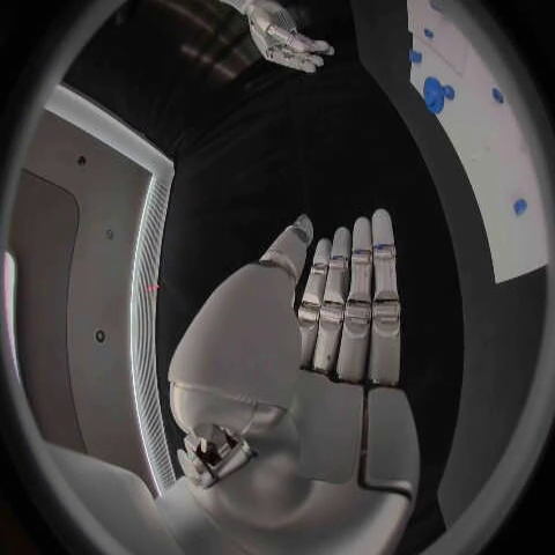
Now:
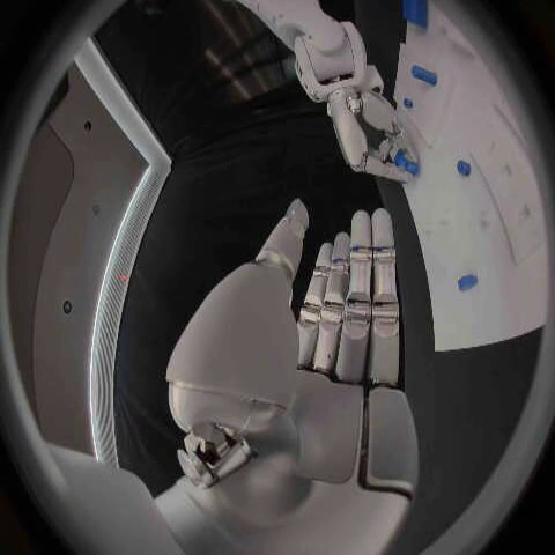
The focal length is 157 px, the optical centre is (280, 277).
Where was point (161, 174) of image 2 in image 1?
[166, 177]
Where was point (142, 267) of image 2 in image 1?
[167, 272]
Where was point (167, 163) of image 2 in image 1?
[169, 166]
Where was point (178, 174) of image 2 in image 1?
[183, 172]
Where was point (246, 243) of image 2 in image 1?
[267, 213]
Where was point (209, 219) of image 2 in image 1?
[224, 202]
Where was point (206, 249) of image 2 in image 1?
[226, 232]
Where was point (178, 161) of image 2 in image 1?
[180, 160]
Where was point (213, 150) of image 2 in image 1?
[213, 138]
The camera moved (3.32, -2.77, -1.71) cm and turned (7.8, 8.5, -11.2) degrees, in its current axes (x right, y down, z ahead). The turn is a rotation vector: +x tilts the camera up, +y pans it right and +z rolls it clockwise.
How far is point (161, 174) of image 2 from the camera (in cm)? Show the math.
Match in image 1: (166, 177)
Lens distortion: too large to triangulate
Depth by eye ≈ 105.2 cm
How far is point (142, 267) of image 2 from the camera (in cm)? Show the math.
Match in image 1: (167, 272)
Lens distortion: too large to triangulate
Depth by eye ≈ 89.7 cm
